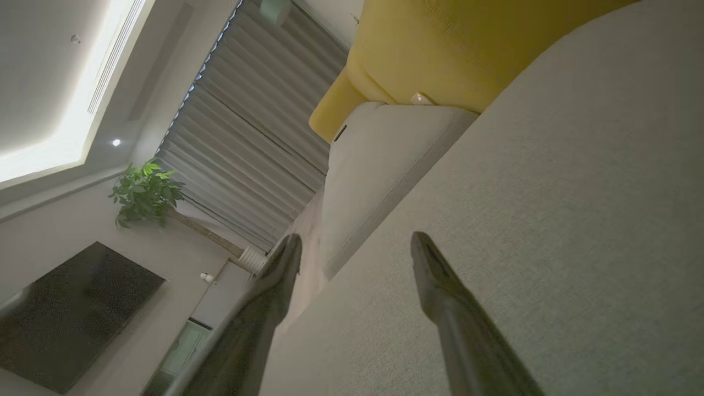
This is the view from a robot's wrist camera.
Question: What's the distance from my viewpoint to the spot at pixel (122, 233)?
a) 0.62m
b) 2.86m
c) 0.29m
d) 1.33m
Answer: b) 2.86m

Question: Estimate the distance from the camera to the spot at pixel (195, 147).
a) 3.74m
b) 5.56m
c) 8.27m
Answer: a) 3.74m

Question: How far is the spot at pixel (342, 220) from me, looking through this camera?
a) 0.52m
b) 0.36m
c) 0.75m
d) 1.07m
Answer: c) 0.75m

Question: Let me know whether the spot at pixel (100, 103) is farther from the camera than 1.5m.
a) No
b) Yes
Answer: b) Yes

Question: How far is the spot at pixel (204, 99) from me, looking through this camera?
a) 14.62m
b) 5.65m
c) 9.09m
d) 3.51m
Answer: d) 3.51m

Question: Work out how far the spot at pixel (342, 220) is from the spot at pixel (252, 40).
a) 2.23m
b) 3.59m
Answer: b) 3.59m

